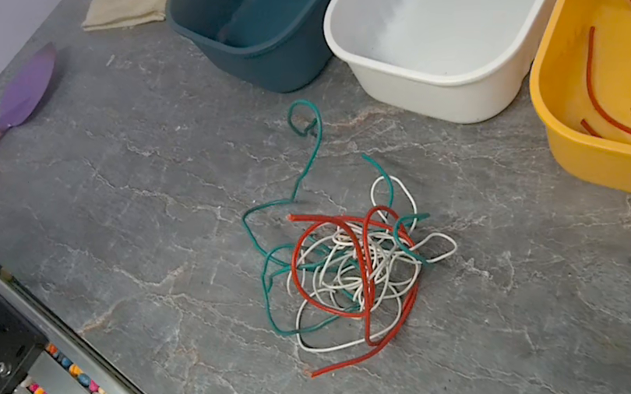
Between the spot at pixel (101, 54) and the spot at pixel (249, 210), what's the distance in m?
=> 0.333 m
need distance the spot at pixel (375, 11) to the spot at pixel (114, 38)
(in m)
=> 0.343 m
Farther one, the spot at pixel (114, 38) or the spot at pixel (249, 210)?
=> the spot at pixel (114, 38)
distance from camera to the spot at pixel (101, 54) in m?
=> 0.663 m
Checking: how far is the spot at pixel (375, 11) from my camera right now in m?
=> 0.469 m
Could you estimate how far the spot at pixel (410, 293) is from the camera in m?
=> 0.359 m
